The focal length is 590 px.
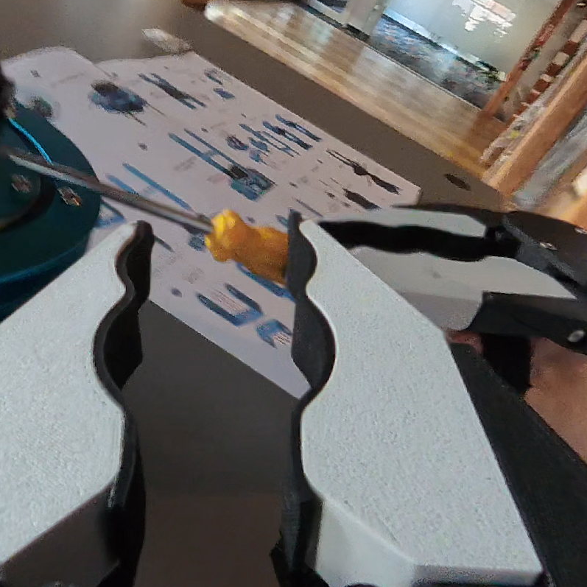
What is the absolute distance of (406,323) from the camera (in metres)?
0.10

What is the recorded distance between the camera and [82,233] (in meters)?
0.17

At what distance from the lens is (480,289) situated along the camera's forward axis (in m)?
0.21

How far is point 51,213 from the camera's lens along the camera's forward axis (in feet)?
0.54

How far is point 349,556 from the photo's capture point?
0.231ft

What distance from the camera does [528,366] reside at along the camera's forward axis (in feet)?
0.74

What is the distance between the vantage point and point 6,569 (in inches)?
2.40

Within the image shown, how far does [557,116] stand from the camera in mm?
4349

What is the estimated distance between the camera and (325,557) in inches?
2.91
